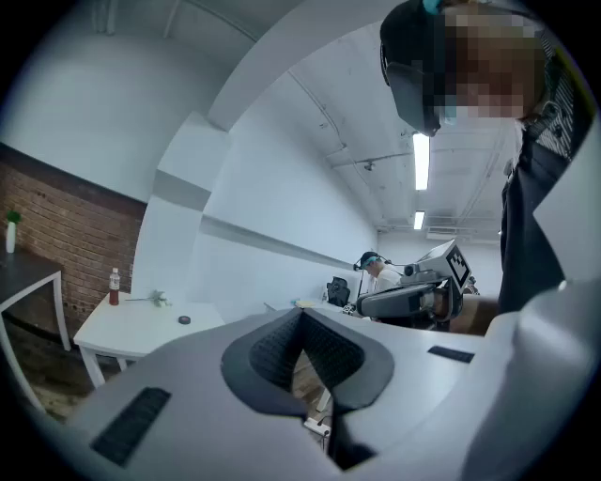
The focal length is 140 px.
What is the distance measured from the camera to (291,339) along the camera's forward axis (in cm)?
8.8

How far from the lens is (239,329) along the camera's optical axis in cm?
6.9

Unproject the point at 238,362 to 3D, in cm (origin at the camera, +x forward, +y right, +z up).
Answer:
(4.8, -2.8, -5.4)

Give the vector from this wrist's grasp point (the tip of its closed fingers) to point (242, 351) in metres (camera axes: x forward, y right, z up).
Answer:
(-0.056, -0.036, 0.001)

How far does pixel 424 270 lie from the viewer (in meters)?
0.172

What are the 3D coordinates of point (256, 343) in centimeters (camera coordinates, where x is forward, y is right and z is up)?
(6.1, -2.3, -5.2)

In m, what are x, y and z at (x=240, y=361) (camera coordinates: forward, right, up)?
(0.049, -0.027, -0.053)

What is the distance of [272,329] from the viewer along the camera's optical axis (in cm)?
7.4

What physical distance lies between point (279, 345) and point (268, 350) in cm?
1.0

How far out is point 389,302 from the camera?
0.463 feet

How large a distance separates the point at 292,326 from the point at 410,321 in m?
0.172

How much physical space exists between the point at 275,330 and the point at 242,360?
0.028 metres

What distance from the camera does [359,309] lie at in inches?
6.43

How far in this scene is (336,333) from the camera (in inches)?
2.75

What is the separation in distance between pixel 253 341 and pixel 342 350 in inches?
1.87

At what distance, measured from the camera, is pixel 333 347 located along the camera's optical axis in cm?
7.0

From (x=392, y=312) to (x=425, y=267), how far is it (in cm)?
9.7

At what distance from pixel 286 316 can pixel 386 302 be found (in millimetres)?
121

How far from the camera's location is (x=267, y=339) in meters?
0.068
